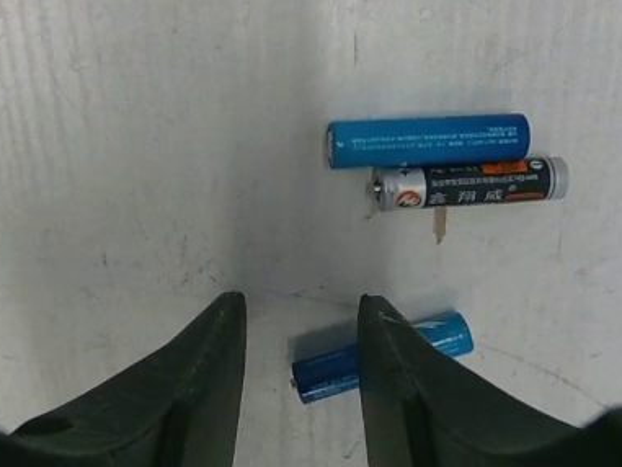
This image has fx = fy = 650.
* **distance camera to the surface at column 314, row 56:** 13.4 cm
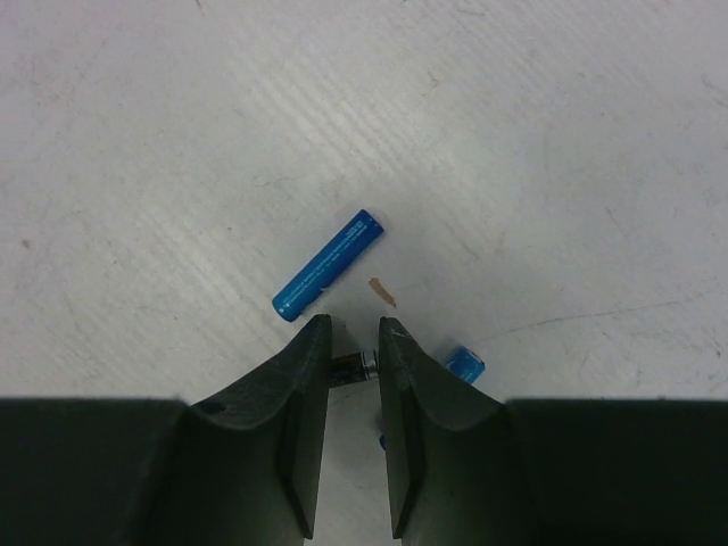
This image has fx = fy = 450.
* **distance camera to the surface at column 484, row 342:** 15.0 cm
